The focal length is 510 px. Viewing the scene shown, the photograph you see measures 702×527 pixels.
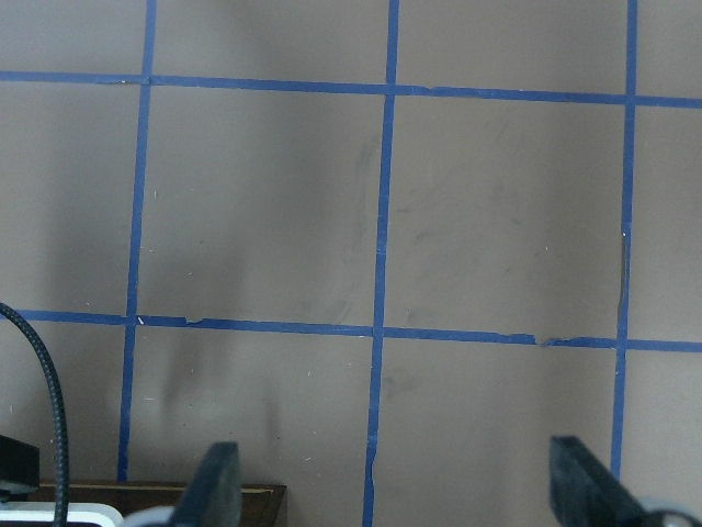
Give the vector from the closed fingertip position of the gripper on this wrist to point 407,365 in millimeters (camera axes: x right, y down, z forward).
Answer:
(42, 40, 340)

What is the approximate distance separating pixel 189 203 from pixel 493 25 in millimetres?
348

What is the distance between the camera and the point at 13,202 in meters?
0.506

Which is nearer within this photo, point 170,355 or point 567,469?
point 567,469

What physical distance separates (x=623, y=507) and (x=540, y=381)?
41.4 centimetres

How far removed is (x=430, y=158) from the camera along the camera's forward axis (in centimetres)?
50.3

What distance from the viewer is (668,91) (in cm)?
50.1

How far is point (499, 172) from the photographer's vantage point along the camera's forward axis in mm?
502

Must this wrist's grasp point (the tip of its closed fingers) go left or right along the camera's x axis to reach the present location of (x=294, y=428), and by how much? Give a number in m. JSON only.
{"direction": "left", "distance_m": 0.069}

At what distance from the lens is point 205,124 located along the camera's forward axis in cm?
50.5

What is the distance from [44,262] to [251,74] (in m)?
0.279

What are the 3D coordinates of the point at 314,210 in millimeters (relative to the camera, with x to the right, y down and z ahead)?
(-38, -55, 503)

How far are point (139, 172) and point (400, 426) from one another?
14.15 inches

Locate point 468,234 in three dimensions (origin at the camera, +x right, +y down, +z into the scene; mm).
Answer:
(114, -31, 502)

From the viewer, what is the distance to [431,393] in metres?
0.500

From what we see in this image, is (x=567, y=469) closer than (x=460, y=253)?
Yes

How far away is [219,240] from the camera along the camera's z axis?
504 millimetres

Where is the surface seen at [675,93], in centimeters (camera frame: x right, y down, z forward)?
(31.9, -17.0, 50.1)

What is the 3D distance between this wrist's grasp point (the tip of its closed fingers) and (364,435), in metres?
0.356

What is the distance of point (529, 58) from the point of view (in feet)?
1.649

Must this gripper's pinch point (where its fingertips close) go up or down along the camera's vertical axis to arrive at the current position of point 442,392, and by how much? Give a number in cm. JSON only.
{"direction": "down", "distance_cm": 6.6}

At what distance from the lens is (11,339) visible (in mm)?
505

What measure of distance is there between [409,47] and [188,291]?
1.068 ft

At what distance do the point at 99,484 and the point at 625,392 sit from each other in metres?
0.521
